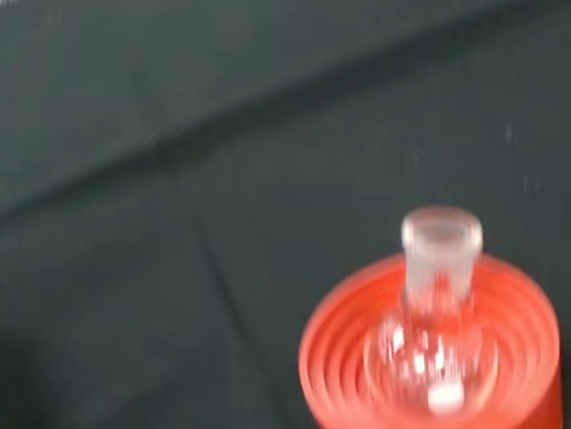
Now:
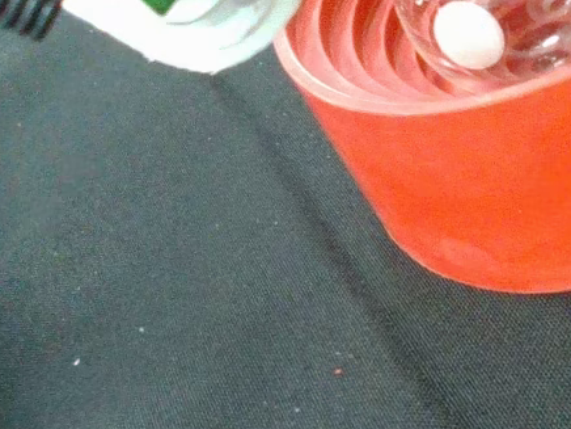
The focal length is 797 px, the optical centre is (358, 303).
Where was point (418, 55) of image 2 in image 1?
[371, 382]
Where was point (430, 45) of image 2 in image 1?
[378, 389]
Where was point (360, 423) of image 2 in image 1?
out of view
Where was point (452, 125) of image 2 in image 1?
out of view
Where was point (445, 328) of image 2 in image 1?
out of view
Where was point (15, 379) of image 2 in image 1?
out of view
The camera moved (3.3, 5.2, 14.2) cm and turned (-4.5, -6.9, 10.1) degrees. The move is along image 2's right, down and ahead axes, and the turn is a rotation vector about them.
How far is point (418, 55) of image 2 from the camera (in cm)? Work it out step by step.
In image 1: (371, 382)
Lens distortion: small
With the camera's turn undone = (371, 382) rotated by (4.5, 6.9, -10.1) degrees = (475, 308)
Disparity in y = 308 - 55 = 253 px
Pixels from centre = 308 - 303 = 5 px
Depth = (focal length × move down - pixels from centre × move ahead) / disparity = (797 × 5.2 - 5 × 14.2) / 253 = (4144.4 - 71) / 253 = 4073.4 / 253 = 16.1 cm
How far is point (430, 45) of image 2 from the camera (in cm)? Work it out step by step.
In image 1: (378, 389)
Lens distortion: small
With the camera's turn undone = (378, 389) rotated by (4.5, 6.9, -10.1) degrees = (483, 314)
Disparity in y = 314 - 45 = 269 px
Pixels from centre = 314 - 303 = 11 px
Depth = (focal length × move down - pixels from centre × move ahead) / disparity = (797 × 5.2 - 11 × 14.2) / 269 = (4144.4 - 156.2) / 269 = 3988.2 / 269 = 14.8 cm
